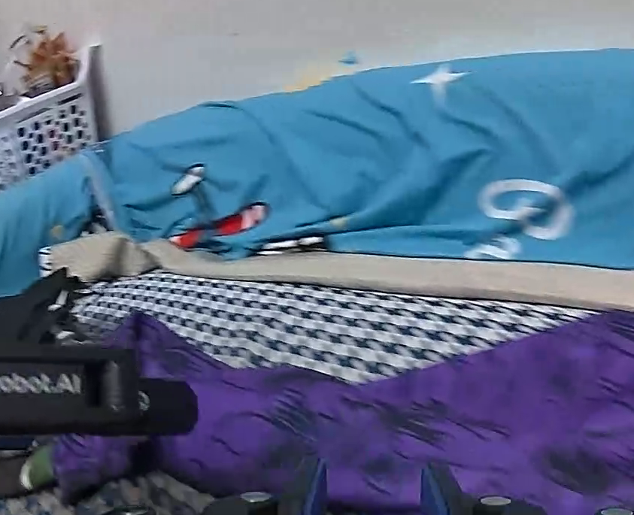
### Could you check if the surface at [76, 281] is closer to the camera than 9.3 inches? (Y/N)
N

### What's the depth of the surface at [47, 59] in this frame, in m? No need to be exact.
Estimated at 0.85 metres.

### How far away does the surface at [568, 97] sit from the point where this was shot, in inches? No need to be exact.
It's roughly 15 inches from the lens.

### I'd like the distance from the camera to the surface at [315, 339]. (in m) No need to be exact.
Depth: 0.44 metres.

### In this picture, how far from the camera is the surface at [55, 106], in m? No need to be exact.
0.81 metres or so.

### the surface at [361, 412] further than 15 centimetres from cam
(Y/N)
Y

